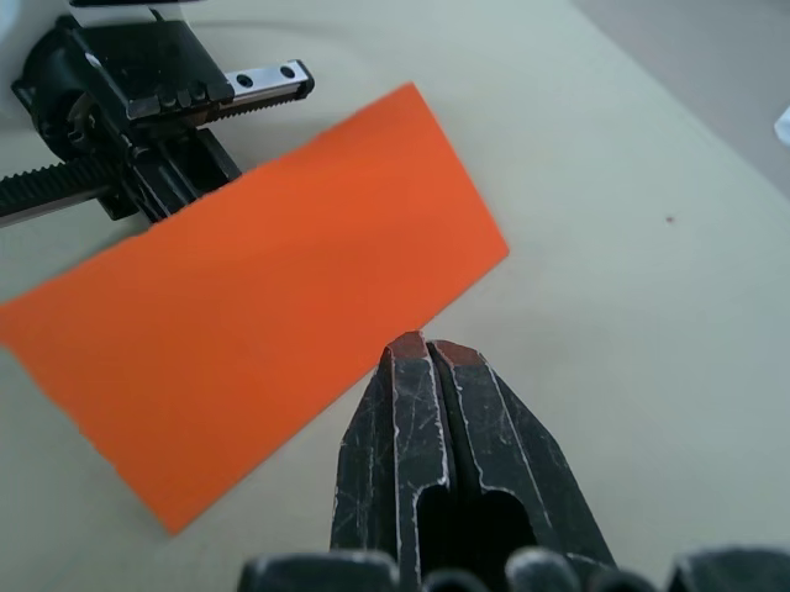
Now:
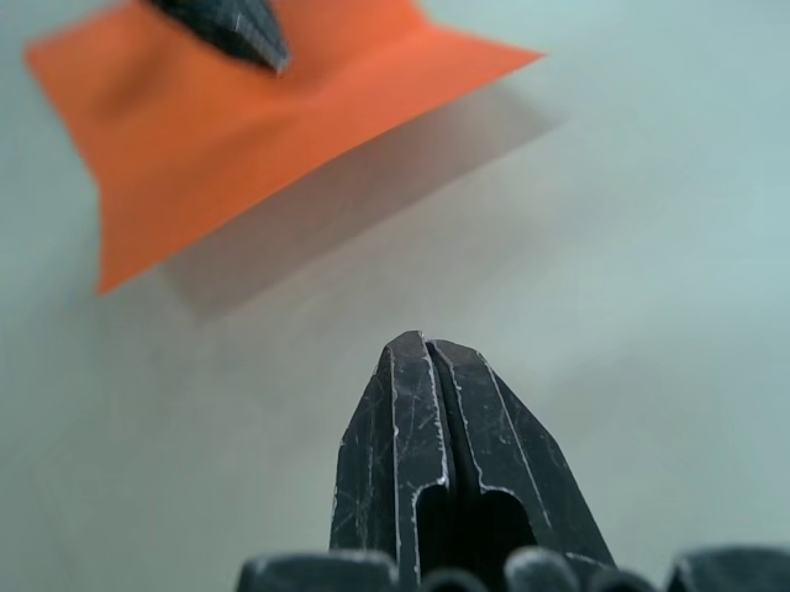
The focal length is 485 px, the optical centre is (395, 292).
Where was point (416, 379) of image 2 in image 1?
on the gripper
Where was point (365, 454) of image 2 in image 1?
on the gripper
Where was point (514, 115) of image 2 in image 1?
[593, 406]
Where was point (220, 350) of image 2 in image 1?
out of view
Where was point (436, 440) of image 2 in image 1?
on the gripper
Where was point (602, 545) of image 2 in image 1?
on the gripper
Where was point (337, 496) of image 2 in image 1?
on the gripper
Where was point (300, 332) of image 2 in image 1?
out of view
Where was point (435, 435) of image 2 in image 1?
on the gripper
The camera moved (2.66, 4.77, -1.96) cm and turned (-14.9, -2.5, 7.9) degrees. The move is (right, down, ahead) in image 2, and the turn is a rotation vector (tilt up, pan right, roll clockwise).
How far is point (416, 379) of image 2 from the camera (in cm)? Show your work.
In image 1: it moves with the camera, so can't triangulate
Depth ≈ 7.2 cm
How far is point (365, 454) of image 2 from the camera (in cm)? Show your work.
In image 1: it moves with the camera, so can't triangulate
Depth ≈ 6.2 cm
